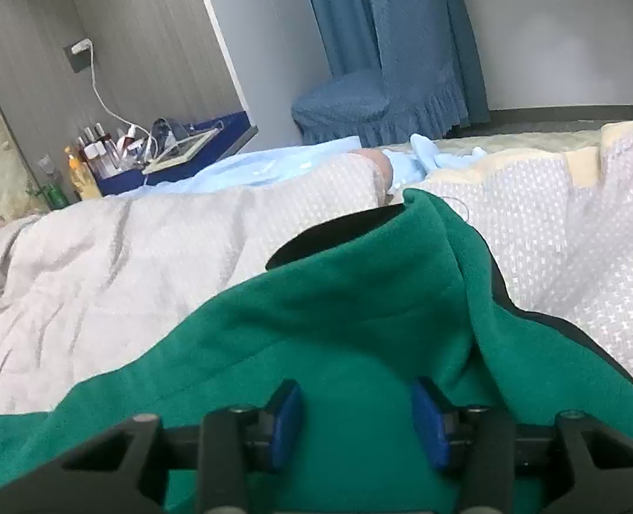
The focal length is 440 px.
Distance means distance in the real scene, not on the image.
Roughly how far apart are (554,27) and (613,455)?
2030 millimetres

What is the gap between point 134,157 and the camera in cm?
116.1

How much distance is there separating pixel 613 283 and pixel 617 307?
0.014m

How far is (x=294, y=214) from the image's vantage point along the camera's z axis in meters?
0.322

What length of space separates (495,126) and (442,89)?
644mm

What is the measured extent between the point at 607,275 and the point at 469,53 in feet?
5.658

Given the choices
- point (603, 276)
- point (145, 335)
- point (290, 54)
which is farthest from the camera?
point (290, 54)

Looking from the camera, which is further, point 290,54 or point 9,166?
point 290,54

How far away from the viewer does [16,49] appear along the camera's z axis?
899mm

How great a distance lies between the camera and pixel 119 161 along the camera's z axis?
3.815ft

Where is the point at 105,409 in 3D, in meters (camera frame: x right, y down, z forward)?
(-0.098, 0.067, 0.175)

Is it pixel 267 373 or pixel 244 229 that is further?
pixel 244 229

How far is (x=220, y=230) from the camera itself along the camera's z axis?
1.333ft

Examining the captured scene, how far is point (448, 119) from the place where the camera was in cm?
129.5

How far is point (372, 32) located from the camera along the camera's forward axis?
169.7 centimetres

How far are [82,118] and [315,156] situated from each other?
0.982 m

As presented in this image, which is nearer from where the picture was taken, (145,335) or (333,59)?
(145,335)

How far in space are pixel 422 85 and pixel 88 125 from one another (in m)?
1.002

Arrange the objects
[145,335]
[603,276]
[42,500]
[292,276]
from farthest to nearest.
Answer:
[145,335]
[603,276]
[292,276]
[42,500]

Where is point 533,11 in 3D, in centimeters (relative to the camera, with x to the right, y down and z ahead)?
(89.9, -108.6, 150.0)

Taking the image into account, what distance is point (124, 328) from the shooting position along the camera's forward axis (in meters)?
0.339

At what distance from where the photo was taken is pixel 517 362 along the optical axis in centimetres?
11.1

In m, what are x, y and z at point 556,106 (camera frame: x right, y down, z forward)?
(1.092, -0.723, 1.727)
